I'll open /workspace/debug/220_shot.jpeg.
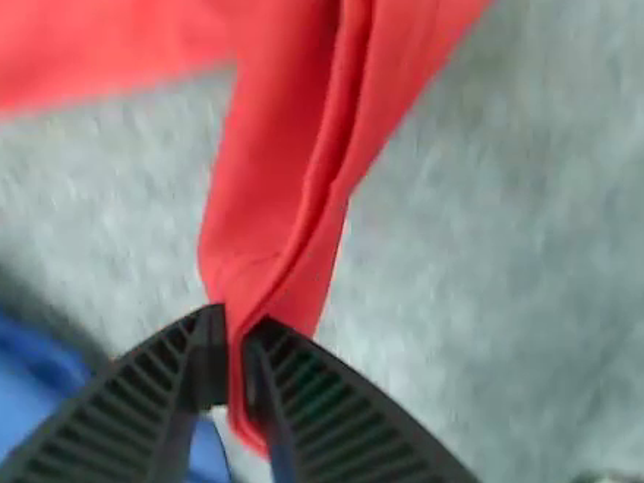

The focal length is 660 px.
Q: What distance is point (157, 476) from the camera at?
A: Roughly 0.089 metres.
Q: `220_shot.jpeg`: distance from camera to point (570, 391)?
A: Roughly 0.246 metres.
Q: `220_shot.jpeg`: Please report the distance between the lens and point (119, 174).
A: Roughly 0.248 metres.
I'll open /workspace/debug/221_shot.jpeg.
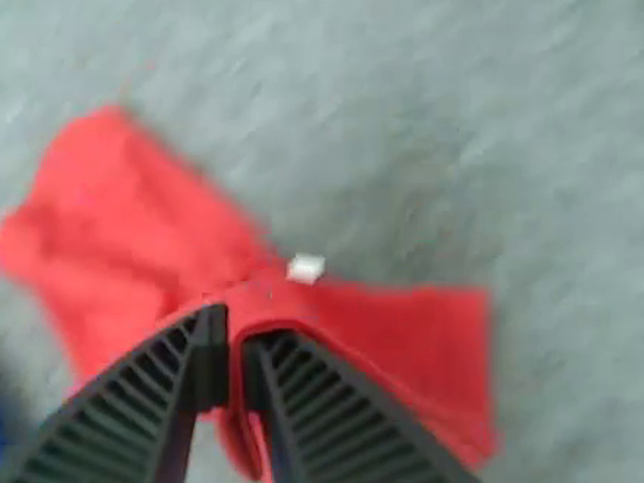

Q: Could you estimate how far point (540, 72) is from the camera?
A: Roughly 0.338 metres.
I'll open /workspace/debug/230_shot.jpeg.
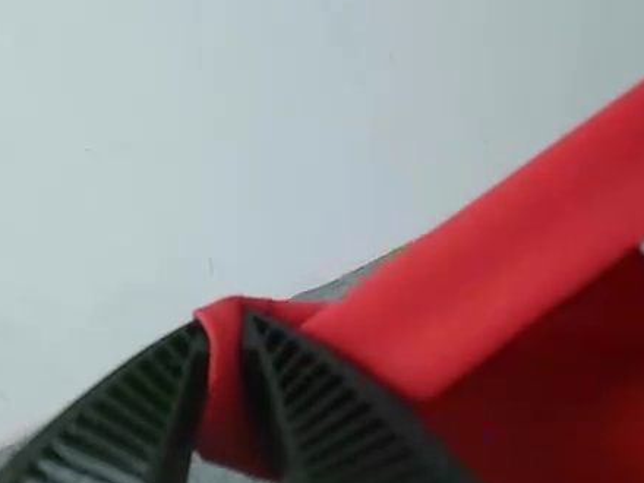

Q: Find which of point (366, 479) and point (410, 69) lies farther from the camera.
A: Point (410, 69).
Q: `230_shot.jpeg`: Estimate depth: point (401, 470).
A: Roughly 0.090 metres.
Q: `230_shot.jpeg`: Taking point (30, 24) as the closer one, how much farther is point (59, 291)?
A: Roughly 0.106 metres.
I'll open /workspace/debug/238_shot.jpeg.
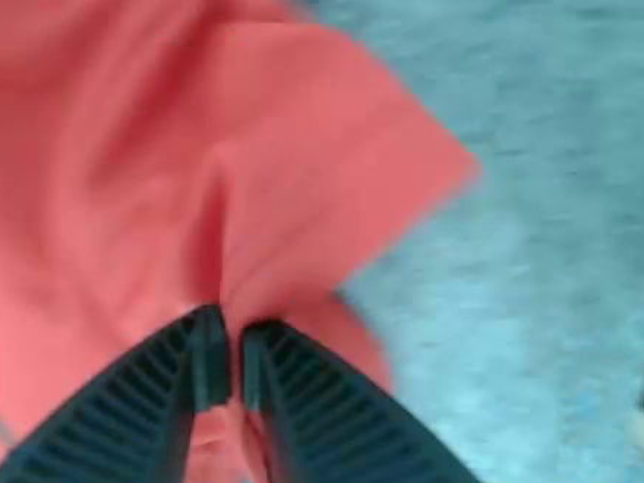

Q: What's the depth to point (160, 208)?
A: Roughly 0.155 metres.
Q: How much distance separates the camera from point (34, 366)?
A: Roughly 0.174 metres.
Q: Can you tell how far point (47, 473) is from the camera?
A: Roughly 0.086 metres.
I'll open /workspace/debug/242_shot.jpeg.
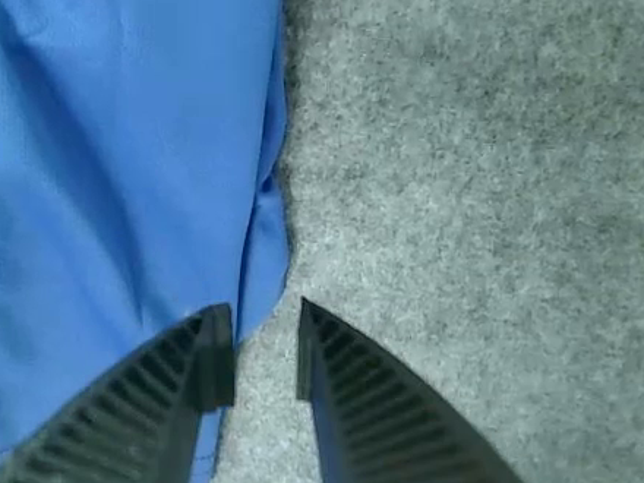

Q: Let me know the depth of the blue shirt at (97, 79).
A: Roughly 0.165 metres.
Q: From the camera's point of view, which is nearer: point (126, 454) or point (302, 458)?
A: Point (126, 454).
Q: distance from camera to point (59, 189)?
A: Roughly 0.167 metres.
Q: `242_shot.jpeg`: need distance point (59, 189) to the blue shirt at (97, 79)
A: Roughly 0.030 metres.
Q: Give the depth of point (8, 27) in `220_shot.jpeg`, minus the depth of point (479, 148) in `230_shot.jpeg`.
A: -0.276 metres.
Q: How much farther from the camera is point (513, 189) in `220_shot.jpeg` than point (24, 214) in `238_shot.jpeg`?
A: 0.078 metres.
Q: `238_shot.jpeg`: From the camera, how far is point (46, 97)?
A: Roughly 0.152 metres.
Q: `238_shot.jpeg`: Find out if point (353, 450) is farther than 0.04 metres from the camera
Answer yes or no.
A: Yes.
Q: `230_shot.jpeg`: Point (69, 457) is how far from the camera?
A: Roughly 0.089 metres.
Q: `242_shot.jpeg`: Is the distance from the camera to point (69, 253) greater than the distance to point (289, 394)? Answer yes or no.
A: No.
